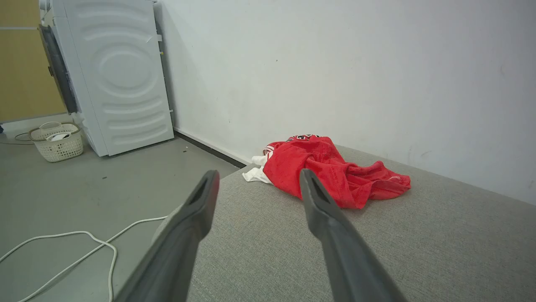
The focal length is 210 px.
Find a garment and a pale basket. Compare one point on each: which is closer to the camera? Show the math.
Garment: at (345, 186), depth ≈ 30.4 cm
Pale basket: at (58, 150), depth ≈ 121.0 cm
Comparison: 30.4 < 121.0
Closer to the camera: garment
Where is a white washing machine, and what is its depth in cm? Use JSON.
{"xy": [99, 36], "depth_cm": 106.6}
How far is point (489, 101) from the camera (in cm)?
46.1
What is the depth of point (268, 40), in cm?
82.2
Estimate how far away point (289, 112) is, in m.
0.867
